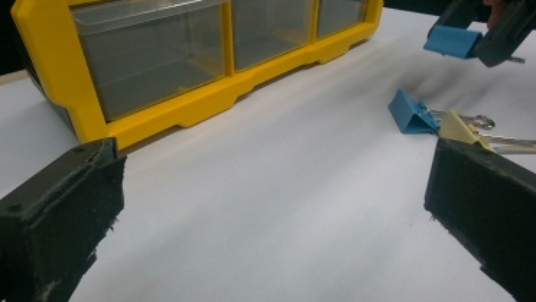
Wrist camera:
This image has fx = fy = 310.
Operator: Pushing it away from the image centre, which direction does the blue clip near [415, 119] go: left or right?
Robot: right
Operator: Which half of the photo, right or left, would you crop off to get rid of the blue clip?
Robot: right
